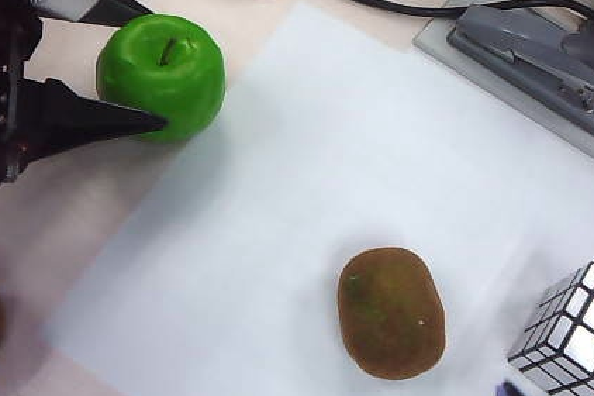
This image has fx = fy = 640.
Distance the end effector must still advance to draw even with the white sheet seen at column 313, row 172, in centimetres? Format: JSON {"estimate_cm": 29.7}
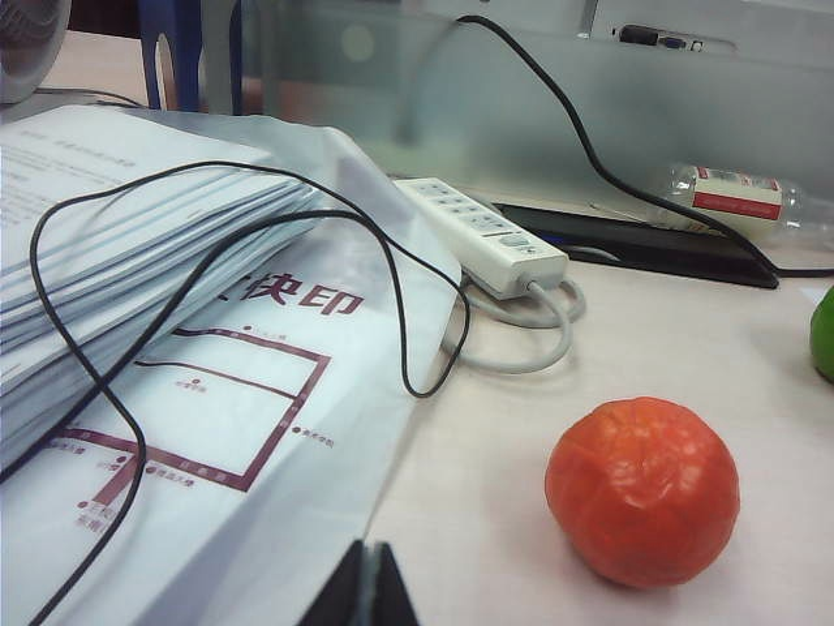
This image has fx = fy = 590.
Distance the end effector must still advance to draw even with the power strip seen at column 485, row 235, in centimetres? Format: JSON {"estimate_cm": 36.7}
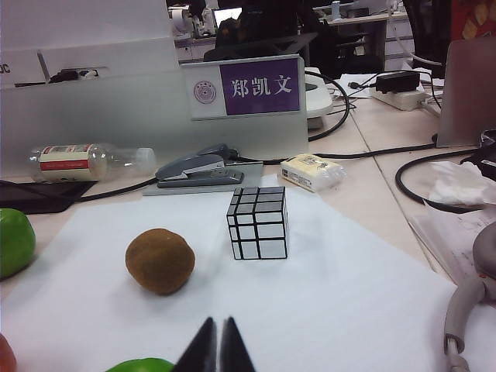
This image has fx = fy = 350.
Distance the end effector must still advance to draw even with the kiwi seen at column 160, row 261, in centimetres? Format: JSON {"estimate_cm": 17.9}
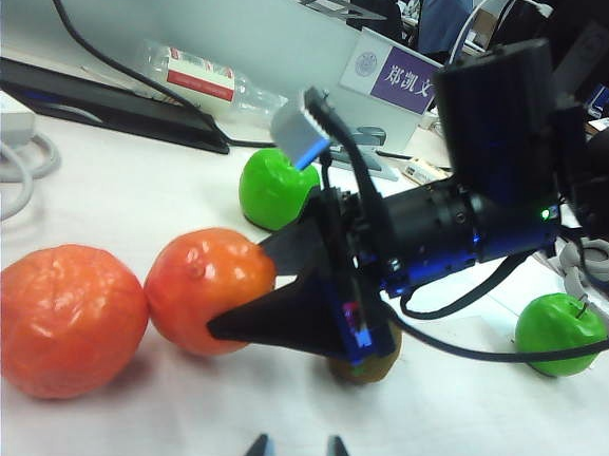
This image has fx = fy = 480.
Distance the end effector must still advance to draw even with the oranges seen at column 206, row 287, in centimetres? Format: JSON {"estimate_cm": 15.2}
